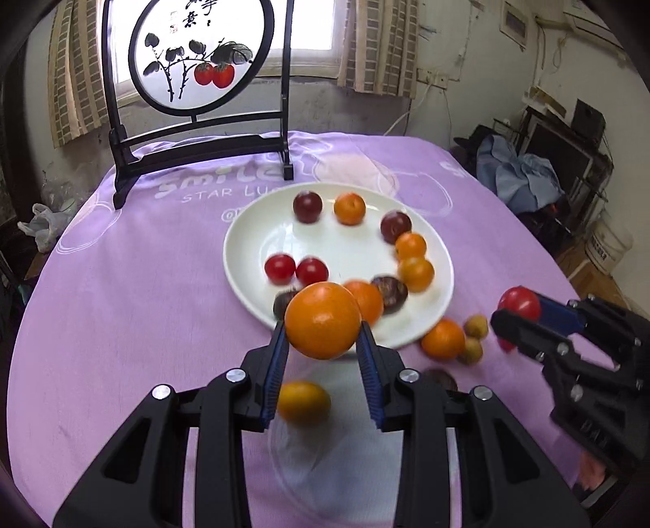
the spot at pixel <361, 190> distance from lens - 350 mm
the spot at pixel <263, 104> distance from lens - 871 mm
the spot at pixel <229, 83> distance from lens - 305 mm
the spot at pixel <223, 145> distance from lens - 410 mm
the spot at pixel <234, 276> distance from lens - 224 mm
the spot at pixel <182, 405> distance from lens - 65 mm
